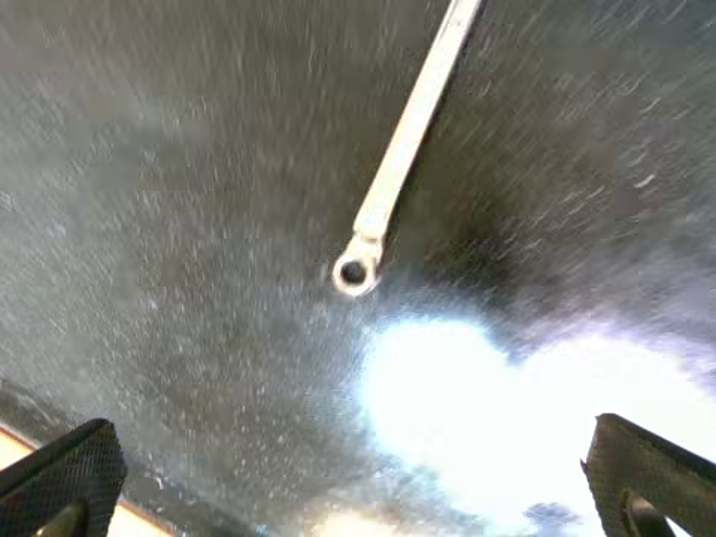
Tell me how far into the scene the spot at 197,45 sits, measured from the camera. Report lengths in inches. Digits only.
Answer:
8.1
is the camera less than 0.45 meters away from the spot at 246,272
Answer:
yes
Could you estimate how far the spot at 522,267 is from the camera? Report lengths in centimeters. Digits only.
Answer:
18.7
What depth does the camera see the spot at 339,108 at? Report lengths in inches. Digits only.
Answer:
7.7
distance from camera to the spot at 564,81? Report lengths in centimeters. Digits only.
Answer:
17.5
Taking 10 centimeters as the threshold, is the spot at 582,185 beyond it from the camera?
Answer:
yes
